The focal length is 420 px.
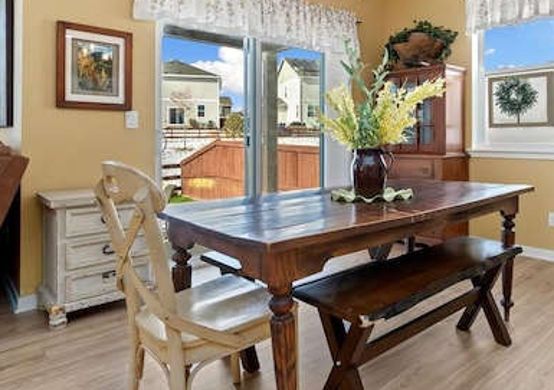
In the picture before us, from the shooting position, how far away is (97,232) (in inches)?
103

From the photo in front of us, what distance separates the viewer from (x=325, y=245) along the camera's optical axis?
1381 millimetres

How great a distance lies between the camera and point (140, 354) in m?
1.58

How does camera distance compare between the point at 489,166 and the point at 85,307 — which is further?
the point at 489,166

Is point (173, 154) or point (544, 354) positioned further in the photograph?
point (173, 154)

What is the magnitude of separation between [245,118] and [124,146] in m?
1.06

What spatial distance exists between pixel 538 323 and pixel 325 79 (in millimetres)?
2805

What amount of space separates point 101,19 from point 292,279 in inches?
93.6

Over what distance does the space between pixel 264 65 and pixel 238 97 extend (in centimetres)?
37

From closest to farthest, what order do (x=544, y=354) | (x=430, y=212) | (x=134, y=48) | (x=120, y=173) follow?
(x=120, y=173), (x=430, y=212), (x=544, y=354), (x=134, y=48)

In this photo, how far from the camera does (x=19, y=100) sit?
2.72 meters

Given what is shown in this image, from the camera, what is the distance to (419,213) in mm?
1558

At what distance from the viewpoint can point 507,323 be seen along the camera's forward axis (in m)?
2.24

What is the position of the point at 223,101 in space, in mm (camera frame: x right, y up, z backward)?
(-433, 810, -3612)

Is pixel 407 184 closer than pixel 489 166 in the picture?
Yes

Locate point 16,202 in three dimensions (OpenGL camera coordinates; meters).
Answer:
(-1.64, -0.02, -3.00)

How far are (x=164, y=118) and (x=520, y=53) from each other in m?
3.05

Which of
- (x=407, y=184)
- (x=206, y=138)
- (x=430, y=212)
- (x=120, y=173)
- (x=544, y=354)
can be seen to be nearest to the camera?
(x=120, y=173)

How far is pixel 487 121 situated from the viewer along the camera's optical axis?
3.66 meters

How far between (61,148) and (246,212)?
5.39ft

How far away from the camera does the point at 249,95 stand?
144 inches

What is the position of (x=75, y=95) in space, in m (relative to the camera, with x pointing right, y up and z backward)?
(-1.23, 0.64, -2.79)

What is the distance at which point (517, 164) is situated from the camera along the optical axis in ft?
11.1
